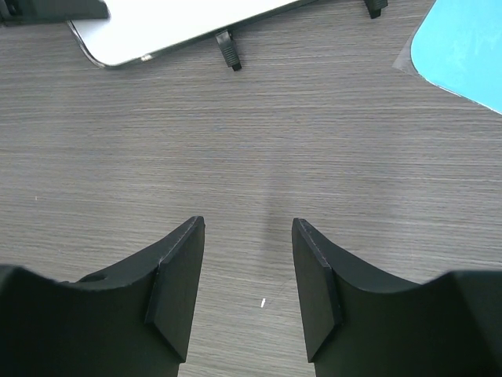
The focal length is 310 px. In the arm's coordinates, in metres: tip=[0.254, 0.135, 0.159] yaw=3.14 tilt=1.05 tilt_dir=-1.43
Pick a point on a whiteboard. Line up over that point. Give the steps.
Whiteboard: pixel (142, 27)
Going straight down, the gripper lands at: (284, 231)
Offset right in the image: about -0.124 m
Offset up in the image: about 0.188 m
Image right, in the arm's axes = (cos(yaw), sin(yaw)) = (cos(3.14), sin(3.14)) = (-1.000, 0.002)
Image up, in the arm's axes = (-sin(yaw), cos(yaw)) = (-0.002, -1.000)
Move = offset right * image right + offset up * image up = -0.124 * (-1.000, 0.002) + 0.188 * (-0.002, -1.000) = (0.124, -0.188) m
Target = tip + move = (0.254, 0.135) + (0.124, -0.188) = (0.378, -0.053) m
Distance to move = sqrt(0.124^2 + (-0.188)^2) = 0.225 m
Already lined up (within 0.02 m)? 0.225 >= 0.02, so no
